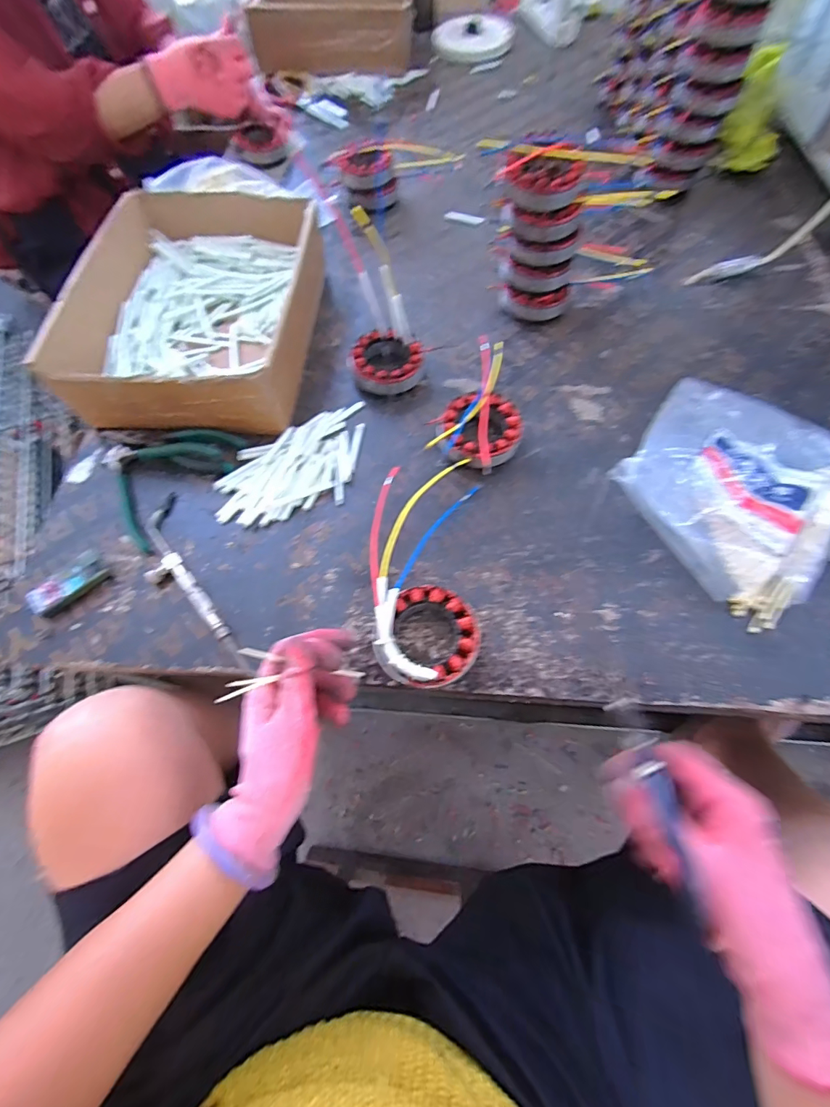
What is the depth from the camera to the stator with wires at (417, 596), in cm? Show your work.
Opposite edges: (399, 468), (415, 686)
Actual size across the line of sight ≈ 20.7 cm
Size in the image = √((415 - 399)² + (686 - 468)²) = 219 px
Focal length ≈ 440 px
Depth = focal length · actual size / size in the image = 440 · 20.7 / 219 = 41.6 cm
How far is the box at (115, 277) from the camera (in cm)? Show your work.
Opposite edges: (44, 321), (317, 319)
Actual size across the line of sight ≈ 33.4 cm
Size in the image = √((317 - 44)² + (321 - 319)²) = 273 px
Depth = focal length · actual size / size in the image = 440 · 33.4 / 273 = 53.8 cm
